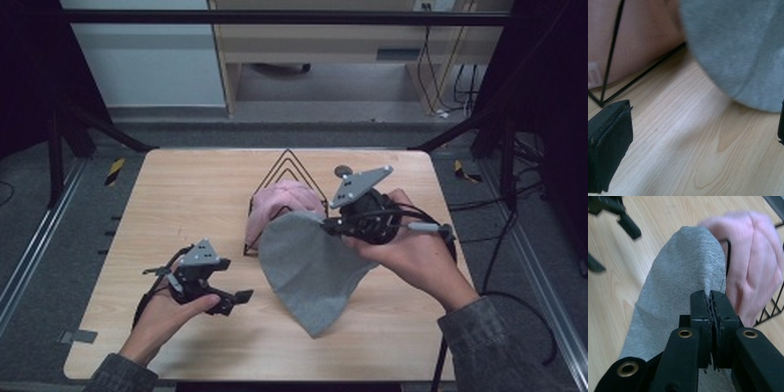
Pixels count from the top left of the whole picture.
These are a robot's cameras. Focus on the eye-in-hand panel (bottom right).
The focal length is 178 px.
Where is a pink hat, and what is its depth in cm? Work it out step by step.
Pixel: (756, 265)
Edge pixels: (728, 273), (782, 253)
Apparent size = sqrt((782 - 728)^2 + (273 - 253)^2) = 58 px
Real size: about 6.8 cm
Distance from the camera = focal length * real size / apparent size = 178 * 6.8 / 58 = 20.9 cm
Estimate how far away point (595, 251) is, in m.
0.361
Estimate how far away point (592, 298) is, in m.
0.322
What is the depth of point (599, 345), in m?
0.292
